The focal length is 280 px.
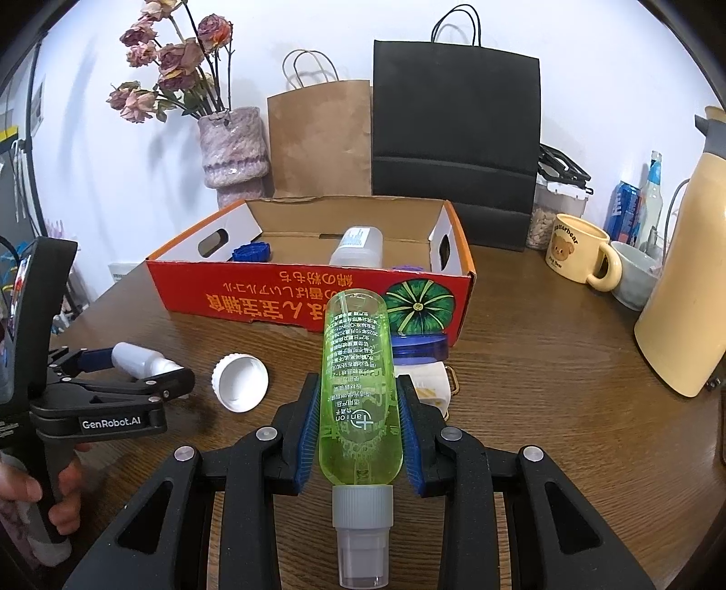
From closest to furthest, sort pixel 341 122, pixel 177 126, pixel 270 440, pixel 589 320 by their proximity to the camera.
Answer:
1. pixel 270 440
2. pixel 589 320
3. pixel 341 122
4. pixel 177 126

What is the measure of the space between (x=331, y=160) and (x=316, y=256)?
0.184m

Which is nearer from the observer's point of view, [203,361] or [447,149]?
[203,361]

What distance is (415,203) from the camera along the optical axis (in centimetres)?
36.9

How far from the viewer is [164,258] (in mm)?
260

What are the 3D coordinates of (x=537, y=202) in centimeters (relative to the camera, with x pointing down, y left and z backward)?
(-16.6, -28.2, -35.2)

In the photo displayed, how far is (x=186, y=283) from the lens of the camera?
240 mm

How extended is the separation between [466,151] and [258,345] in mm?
368

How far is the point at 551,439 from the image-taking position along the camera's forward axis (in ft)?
0.473

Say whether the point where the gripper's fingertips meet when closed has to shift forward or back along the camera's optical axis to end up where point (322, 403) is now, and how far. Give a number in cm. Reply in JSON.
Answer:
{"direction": "back", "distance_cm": 2.8}

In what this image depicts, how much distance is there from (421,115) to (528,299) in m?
0.288

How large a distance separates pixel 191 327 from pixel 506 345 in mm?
310

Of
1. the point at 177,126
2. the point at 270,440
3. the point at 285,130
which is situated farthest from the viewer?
the point at 177,126

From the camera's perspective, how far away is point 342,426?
0.296 ft

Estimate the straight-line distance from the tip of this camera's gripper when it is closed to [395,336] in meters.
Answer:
0.047

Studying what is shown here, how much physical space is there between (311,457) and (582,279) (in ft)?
1.362

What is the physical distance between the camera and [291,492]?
0.065 meters

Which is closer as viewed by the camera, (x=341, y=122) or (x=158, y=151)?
(x=341, y=122)

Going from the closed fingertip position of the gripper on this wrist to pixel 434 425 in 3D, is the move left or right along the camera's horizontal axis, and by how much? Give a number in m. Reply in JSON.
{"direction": "right", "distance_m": 0.023}

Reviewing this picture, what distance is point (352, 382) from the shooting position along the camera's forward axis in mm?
100

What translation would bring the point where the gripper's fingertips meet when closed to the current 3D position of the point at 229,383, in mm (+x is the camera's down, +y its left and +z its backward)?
(14, 87, -38)

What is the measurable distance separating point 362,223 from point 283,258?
5.08 inches

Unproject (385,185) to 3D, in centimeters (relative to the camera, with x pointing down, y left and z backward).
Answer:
(-18.5, -4.1, -39.2)

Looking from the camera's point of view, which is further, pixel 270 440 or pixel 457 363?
pixel 457 363

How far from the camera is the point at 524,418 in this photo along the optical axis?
163mm

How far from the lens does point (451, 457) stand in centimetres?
6.8

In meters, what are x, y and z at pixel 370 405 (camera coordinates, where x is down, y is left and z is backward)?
(0.034, -0.004, -0.094)
